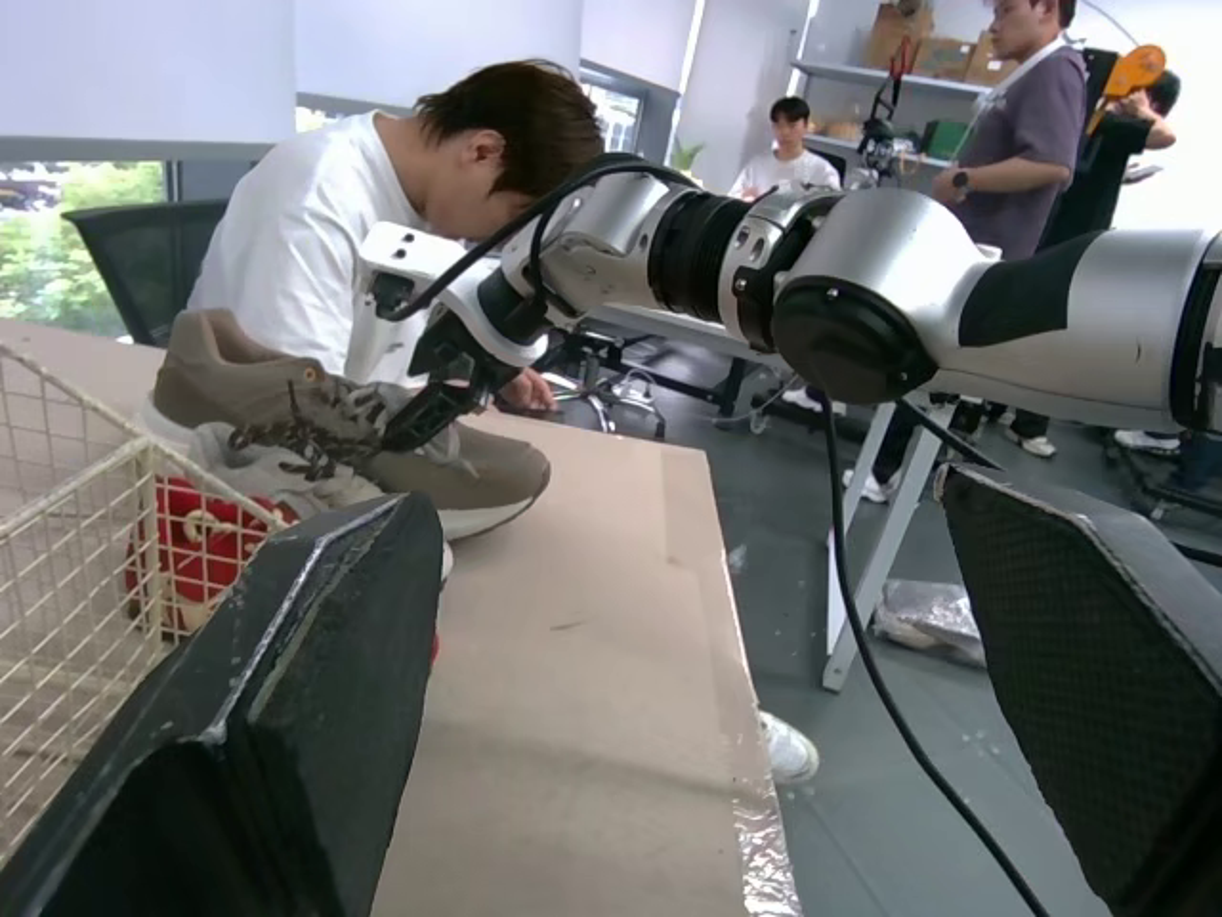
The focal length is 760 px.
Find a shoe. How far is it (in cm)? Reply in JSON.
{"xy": [218, 377], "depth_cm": 43.1}
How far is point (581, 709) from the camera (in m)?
0.361
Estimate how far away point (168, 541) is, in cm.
32.4
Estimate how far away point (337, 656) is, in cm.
6.6
